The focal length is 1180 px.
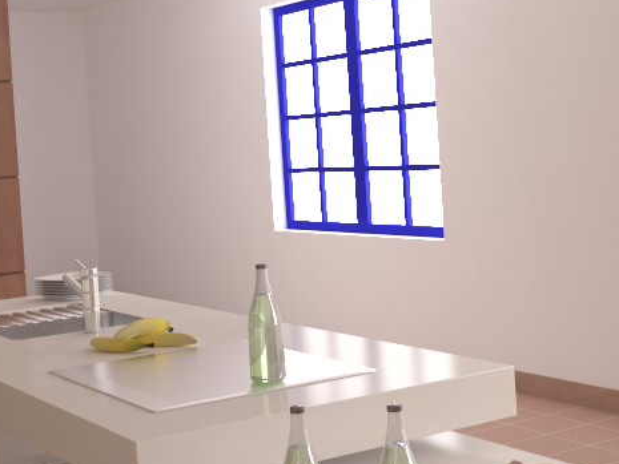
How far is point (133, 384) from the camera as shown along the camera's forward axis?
2.39 meters

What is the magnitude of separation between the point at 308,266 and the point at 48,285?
11.5 feet

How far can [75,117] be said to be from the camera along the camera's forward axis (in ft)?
32.7

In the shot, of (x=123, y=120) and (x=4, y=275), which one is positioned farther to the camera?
(x=123, y=120)

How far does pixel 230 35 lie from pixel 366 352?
5.50m

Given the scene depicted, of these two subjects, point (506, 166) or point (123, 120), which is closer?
point (506, 166)

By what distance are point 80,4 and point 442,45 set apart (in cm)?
439

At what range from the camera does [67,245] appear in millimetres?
9993

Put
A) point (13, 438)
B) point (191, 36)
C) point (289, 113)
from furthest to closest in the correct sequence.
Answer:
point (191, 36) → point (289, 113) → point (13, 438)

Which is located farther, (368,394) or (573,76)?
(573,76)

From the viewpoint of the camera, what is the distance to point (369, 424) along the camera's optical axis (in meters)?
2.20

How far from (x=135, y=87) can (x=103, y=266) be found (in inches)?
67.7

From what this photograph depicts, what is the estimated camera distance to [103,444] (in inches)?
81.4

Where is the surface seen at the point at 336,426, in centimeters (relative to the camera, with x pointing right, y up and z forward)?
(5, -35, 216)

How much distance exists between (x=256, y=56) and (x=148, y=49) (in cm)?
164

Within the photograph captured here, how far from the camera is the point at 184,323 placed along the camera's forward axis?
3209 millimetres

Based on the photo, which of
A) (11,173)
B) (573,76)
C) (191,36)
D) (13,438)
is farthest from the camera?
(191,36)

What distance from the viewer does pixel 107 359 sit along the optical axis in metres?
2.73

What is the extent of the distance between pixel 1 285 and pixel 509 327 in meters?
2.43

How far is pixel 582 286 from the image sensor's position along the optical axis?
536 cm

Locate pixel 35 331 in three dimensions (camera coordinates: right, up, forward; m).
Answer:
(-0.80, -0.29, 3.46)

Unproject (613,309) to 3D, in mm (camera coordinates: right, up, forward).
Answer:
(1322, -333, 5220)

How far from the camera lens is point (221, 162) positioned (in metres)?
8.11
